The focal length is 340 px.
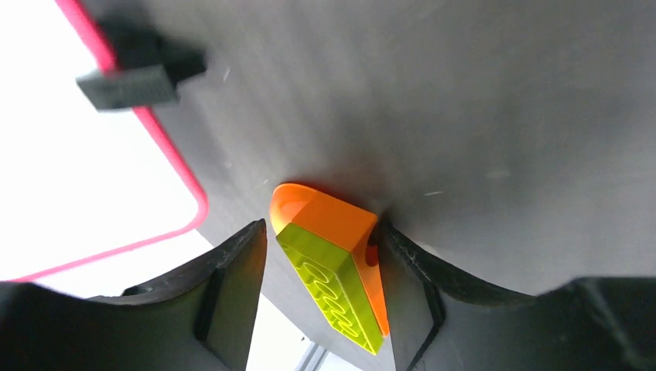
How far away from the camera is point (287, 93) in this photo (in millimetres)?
117

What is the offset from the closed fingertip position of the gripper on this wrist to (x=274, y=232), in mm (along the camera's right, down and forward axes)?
(-37, 15, 95)

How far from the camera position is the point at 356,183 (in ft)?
0.445

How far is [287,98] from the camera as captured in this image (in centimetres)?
11.9

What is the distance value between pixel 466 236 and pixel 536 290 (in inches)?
1.31

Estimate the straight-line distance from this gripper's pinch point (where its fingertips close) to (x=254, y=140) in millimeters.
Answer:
51

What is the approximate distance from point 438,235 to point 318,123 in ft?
0.210

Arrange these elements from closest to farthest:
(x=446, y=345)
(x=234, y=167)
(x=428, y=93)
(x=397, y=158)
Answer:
(x=446, y=345), (x=428, y=93), (x=397, y=158), (x=234, y=167)

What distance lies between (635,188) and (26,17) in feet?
0.580

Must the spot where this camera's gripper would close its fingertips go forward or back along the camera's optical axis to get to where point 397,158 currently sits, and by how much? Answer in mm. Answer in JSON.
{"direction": "back", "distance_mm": 39}

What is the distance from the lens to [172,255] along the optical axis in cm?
42.4

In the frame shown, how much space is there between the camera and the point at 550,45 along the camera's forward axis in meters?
0.063

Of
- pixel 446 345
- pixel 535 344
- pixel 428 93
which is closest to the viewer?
pixel 535 344

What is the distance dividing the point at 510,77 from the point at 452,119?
0.061 feet

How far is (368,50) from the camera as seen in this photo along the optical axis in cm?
8.6

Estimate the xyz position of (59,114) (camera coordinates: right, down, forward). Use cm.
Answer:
(-10.8, -3.0, 13.3)

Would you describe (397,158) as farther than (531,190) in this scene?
Yes

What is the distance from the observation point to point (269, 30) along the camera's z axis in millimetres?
99

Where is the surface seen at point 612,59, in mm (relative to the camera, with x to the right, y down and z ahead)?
(51, -23, 59)

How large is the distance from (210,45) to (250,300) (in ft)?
0.300

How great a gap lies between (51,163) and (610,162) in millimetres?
201

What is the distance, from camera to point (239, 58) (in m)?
0.116

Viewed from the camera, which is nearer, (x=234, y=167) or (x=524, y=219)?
(x=524, y=219)

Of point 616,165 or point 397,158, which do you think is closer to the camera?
point 616,165

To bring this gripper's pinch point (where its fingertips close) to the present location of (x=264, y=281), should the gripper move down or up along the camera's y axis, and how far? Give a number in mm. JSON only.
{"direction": "down", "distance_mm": 100}

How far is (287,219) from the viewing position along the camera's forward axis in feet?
0.539

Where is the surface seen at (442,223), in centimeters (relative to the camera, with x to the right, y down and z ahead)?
(4.3, 1.3, 12.4)
